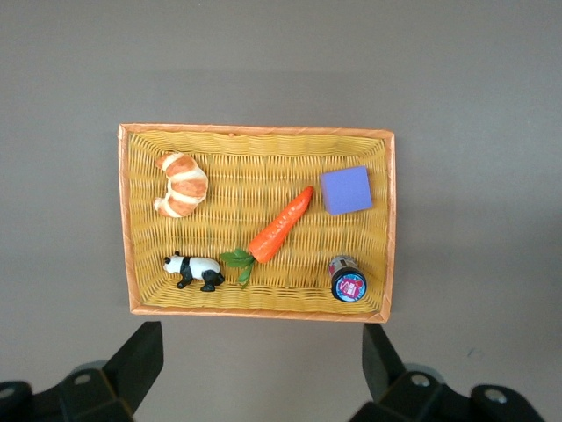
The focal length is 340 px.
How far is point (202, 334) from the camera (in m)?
0.580
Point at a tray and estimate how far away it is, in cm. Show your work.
Location: (258, 167)
Opposite edges: (122, 219), (394, 226)
Size in pixels = sqrt((394 - 122)^2 + (226 - 219)^2) = 272 px
True size ≈ 39.3 cm
Distance from the camera = focal length * true size / size in pixels = 340 * 39.3 / 272 = 49.1 cm
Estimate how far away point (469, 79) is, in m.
0.522
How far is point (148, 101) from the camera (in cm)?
53.2
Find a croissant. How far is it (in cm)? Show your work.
Location: (188, 182)
Opposite edges: (179, 216), (182, 154)
Size in pixels = sqrt((182 - 179)^2 + (216 - 154)^2) = 62 px
True size ≈ 9.3 cm
Distance from the camera = focal length * true size / size in pixels = 340 * 9.3 / 62 = 51.0 cm
